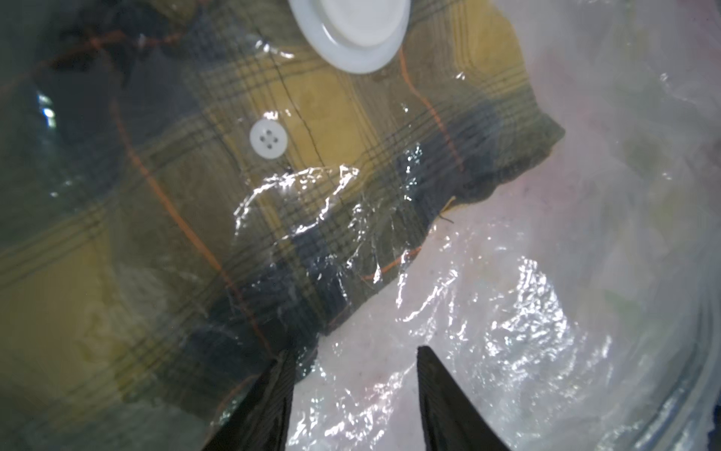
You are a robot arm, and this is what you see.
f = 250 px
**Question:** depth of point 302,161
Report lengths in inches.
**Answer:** About 3.8 inches.

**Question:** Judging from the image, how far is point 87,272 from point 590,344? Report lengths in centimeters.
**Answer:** Around 28.2 centimeters, point to point.

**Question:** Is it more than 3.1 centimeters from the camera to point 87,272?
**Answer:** Yes

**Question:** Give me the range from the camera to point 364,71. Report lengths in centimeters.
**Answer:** The camera is 9.6 centimeters from point 364,71.

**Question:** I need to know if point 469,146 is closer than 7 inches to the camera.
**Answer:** Yes

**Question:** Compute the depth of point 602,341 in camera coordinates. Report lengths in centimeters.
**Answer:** 18.6 centimeters.

